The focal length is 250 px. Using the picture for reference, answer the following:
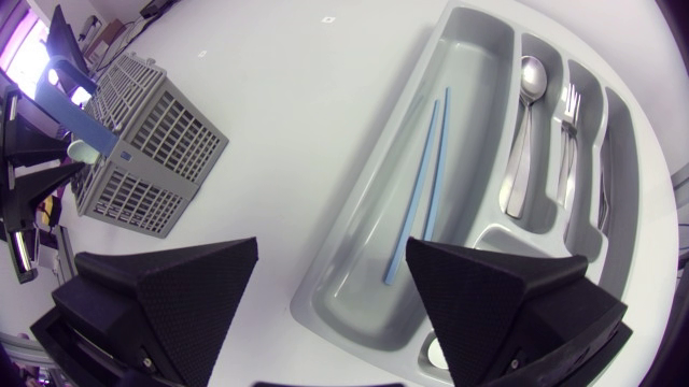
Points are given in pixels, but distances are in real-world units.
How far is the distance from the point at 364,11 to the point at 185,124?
29.8 cm

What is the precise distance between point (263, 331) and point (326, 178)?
0.15m

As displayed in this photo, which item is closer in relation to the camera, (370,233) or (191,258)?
(191,258)

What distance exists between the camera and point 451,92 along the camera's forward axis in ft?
0.73

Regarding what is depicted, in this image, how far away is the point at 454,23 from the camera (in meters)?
0.21

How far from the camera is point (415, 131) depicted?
0.21m

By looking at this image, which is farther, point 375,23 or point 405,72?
point 375,23

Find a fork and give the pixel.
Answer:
(570, 119)

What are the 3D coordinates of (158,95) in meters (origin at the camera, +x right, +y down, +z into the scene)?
(-0.140, -0.069, 0.149)

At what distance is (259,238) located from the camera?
0.21 meters

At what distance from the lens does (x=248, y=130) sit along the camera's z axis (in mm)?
256

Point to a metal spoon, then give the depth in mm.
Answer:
(522, 129), 186 mm

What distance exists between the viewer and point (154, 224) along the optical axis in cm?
20.1

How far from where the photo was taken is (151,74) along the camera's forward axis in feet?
0.49

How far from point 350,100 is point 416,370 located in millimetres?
245

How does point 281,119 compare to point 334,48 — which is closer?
point 281,119

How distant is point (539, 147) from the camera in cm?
17.7

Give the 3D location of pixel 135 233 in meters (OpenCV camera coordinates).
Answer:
(-0.268, 0.071, 0.243)

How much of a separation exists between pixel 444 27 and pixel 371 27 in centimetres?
12.6
